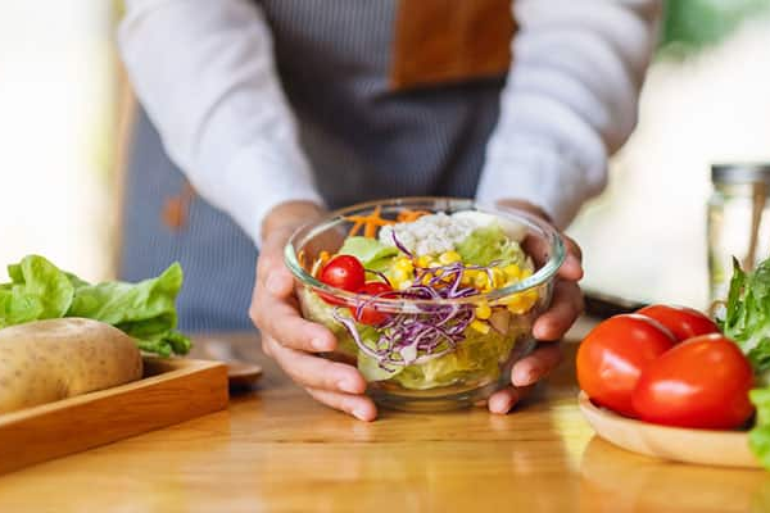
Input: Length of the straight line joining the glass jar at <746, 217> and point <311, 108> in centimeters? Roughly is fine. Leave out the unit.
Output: 44
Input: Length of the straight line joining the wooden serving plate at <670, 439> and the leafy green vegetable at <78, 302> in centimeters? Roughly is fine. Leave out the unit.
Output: 42
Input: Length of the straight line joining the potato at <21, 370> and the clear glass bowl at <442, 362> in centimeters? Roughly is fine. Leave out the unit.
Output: 26
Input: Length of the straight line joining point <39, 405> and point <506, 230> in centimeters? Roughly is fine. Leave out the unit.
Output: 33
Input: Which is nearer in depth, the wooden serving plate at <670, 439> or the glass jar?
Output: wooden serving plate
